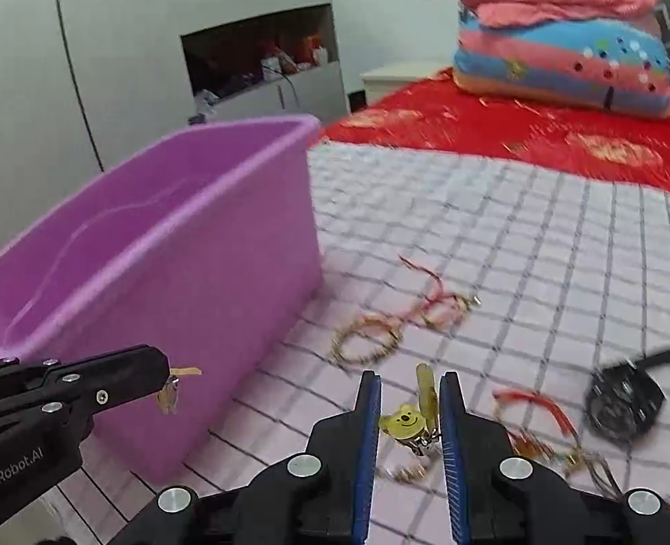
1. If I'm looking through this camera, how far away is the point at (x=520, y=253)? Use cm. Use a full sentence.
The depth of the point at (x=520, y=253) is 47.0 cm.
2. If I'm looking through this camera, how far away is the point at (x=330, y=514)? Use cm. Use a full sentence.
The depth of the point at (x=330, y=514) is 6.7 cm.
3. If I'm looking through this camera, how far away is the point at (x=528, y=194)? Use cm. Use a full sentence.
The depth of the point at (x=528, y=194) is 58.4 cm.
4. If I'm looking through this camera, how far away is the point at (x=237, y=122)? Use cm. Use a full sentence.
The depth of the point at (x=237, y=122) is 46.2 cm.
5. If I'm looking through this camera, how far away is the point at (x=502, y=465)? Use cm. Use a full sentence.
The depth of the point at (x=502, y=465) is 7.1 cm.
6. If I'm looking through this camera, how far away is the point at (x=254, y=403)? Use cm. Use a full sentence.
The depth of the point at (x=254, y=403) is 36.3 cm.
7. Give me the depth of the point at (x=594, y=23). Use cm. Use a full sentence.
Seen from the camera, the point at (x=594, y=23) lies at a depth of 78.9 cm.
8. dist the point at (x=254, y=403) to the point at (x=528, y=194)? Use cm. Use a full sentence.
In the real scene, the point at (x=254, y=403) and the point at (x=528, y=194) are separated by 49.4 cm, point to point.
